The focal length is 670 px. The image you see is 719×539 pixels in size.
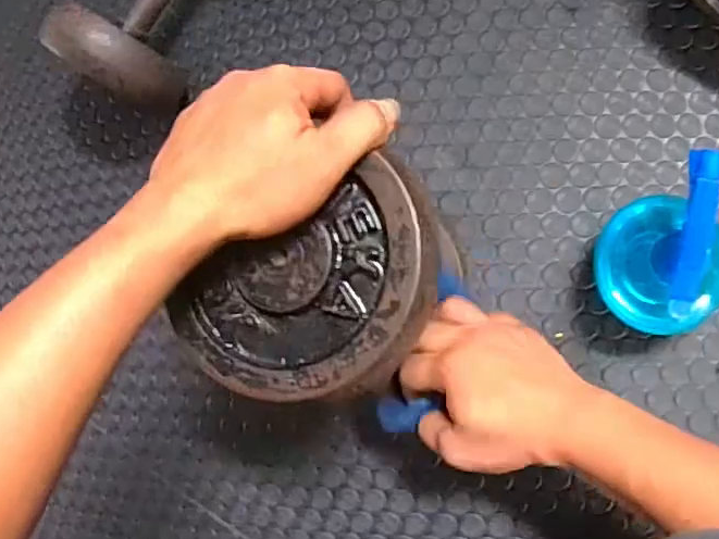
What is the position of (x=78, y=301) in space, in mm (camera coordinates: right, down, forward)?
(-108, 11, 241)

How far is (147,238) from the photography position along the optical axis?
0.261m

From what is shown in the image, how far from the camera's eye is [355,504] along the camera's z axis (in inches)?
20.49

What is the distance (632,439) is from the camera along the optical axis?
327 mm

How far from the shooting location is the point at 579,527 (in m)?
0.467

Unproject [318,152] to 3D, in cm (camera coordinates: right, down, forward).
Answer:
(-1.8, -5.0, 28.6)

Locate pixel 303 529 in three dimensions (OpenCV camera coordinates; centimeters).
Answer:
(-5.1, 21.4, 52.8)

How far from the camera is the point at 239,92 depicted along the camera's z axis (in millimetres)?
300

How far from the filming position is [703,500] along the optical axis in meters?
0.298

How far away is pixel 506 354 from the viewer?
368 millimetres

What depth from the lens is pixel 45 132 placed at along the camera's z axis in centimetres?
64.0

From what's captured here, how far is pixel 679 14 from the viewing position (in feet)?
1.602
